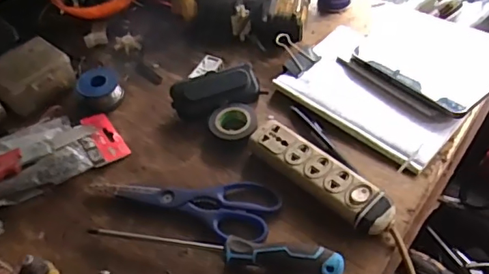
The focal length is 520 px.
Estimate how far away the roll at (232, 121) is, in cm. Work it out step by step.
Edge pixels: (207, 121), (257, 121)
Actual size across the view ~ 6.0 cm
Apparent size = 257 - 207 = 50 px
Depth = focal length * actual size / apparent size = 520 * 6.0 / 50 = 62.4 cm
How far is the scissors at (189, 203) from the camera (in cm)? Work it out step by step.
Edge pixels: (92, 187), (269, 189)
Actual size across the view ~ 19.4 cm
Apparent size = sqrt((269 - 92)**2 + (189 - 187)**2) = 177 px
Depth = focal length * actual size / apparent size = 520 * 19.4 / 177 = 57.0 cm
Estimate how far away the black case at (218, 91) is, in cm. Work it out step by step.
Edge pixels: (171, 105), (259, 81)
Actual size across the view ~ 11.4 cm
Apparent size = sqrt((259 - 171)**2 + (105 - 81)**2) = 91 px
Depth = focal length * actual size / apparent size = 520 * 11.4 / 91 = 65.1 cm
